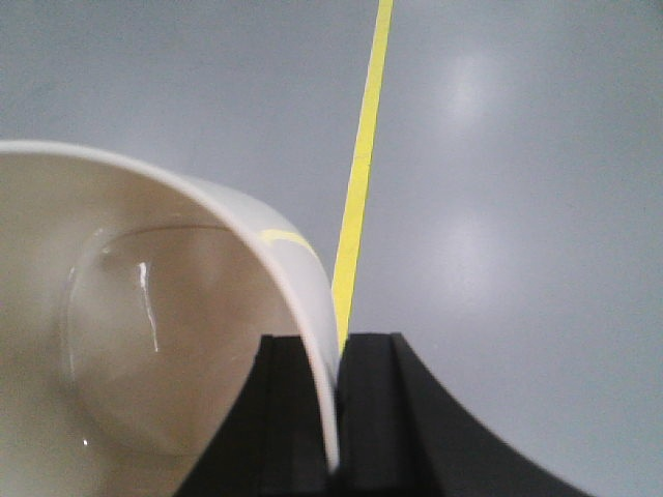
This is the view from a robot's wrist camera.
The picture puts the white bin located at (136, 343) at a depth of 0.19 meters.
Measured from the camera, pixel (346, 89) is 1.77 meters away.
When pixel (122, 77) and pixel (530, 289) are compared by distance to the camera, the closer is pixel (530, 289).
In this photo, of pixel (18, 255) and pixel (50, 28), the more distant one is pixel (50, 28).
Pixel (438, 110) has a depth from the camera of 1.70 meters.
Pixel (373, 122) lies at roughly 1.66 meters from the camera.
